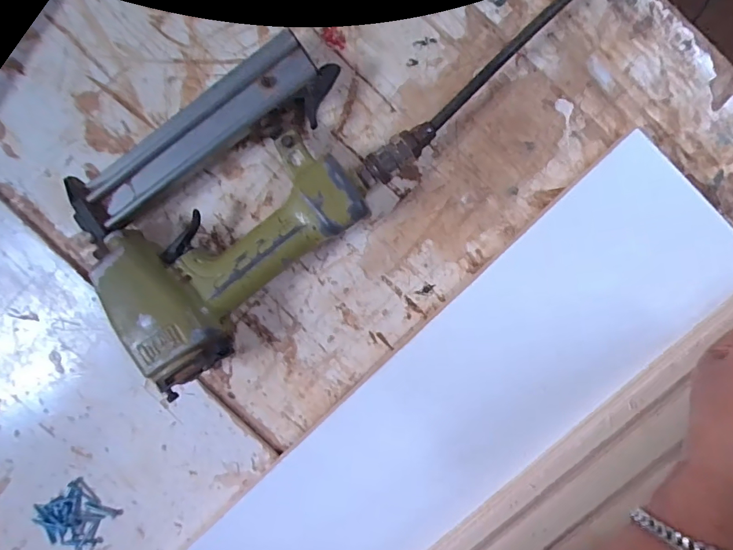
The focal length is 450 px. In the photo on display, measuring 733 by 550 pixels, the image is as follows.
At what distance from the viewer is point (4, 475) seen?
40.9cm

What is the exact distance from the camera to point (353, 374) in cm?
35.9

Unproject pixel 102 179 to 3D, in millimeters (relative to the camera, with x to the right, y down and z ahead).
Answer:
(-195, -71, 333)

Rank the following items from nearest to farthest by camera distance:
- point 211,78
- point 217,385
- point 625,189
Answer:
point 625,189 → point 211,78 → point 217,385

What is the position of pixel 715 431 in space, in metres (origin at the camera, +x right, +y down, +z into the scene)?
(0.182, 0.081, 0.234)

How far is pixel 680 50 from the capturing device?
306 millimetres

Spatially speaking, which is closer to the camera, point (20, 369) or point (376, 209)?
point (376, 209)

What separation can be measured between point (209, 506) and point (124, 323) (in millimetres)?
188

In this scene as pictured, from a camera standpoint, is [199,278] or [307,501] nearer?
[199,278]

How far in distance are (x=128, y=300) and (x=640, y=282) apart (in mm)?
349

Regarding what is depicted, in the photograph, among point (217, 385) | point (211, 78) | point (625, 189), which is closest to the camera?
point (625, 189)

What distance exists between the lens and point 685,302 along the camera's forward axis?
0.30m

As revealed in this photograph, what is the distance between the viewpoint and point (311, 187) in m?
0.29

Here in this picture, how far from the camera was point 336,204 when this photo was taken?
29.1 centimetres

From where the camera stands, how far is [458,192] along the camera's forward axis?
1.088ft

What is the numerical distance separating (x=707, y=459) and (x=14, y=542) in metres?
0.56

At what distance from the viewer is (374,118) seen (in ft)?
1.07

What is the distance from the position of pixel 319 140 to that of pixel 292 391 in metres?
0.20

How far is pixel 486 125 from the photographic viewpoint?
0.32 m

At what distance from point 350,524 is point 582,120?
14.07 inches

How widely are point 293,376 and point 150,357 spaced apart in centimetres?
10.9

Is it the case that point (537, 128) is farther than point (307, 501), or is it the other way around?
point (307, 501)

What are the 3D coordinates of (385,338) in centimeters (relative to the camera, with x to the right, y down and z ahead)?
(1.5, 5.0, 35.2)
